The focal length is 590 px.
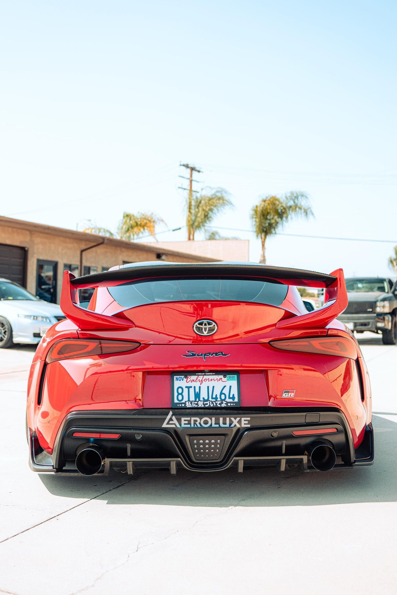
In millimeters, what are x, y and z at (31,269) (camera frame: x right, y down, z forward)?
(-5786, -973, 20406)

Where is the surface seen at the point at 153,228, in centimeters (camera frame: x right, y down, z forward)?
(-325, -504, 4275)

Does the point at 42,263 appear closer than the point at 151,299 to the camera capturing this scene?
No

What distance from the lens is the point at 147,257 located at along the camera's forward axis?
28.4 metres

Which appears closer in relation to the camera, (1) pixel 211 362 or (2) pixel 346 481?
(1) pixel 211 362

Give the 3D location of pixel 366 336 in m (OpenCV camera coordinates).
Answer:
(5.89, 1.36, 20.59)

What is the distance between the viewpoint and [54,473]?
334 cm

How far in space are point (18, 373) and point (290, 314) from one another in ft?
21.3

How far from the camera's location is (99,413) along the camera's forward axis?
10.4 ft

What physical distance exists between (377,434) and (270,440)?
2341mm

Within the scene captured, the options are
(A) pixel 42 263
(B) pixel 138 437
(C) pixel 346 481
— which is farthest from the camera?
(A) pixel 42 263

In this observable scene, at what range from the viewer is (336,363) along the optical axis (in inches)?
130

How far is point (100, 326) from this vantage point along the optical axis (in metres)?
3.26

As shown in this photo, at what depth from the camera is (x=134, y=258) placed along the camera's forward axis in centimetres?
2739

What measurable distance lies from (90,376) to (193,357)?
572 millimetres

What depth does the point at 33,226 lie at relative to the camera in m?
19.1

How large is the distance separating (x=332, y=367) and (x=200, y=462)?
894 mm

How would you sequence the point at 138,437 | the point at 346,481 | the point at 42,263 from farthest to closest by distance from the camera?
the point at 42,263 → the point at 346,481 → the point at 138,437

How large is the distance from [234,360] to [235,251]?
34927 millimetres

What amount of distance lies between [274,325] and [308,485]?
3.72 feet

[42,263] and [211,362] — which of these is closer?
[211,362]

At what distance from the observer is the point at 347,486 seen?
3.66m

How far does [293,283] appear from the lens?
11.6 feet
